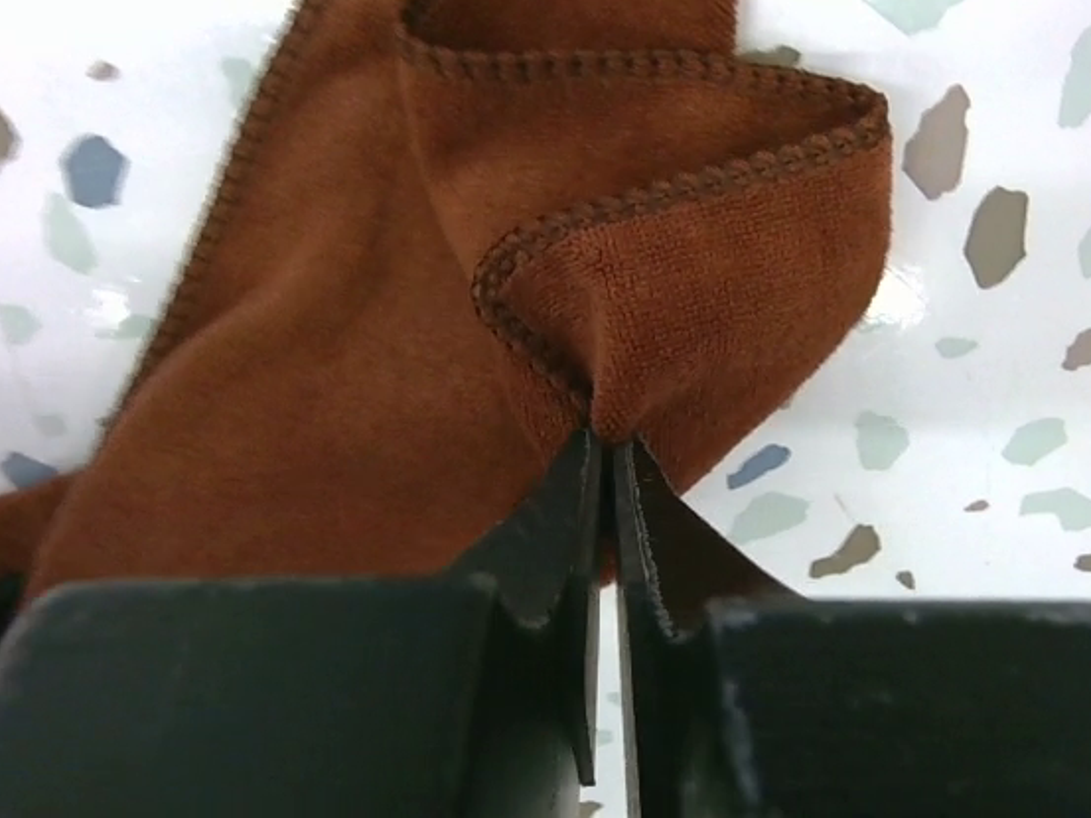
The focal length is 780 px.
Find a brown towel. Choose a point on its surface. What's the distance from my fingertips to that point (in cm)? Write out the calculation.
Where the fingertips would meet: at (608, 450), depth ≈ 14.9 cm
Brown towel: at (513, 207), depth ≈ 14.3 cm
Ahead = object depth − fingertip depth = 14.3 − 14.9 = -0.6 cm
Right of the fingertips ≈ -1.7 cm
Down from the fingertips ≈ -4.5 cm
Total distance = √(ahead² + right² + down²) = √((-0.6)² + (-1.7)² + (-4.5)²) = 4.8 cm
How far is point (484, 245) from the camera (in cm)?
14.6
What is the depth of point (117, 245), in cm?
16.2
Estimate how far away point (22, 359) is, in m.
0.174
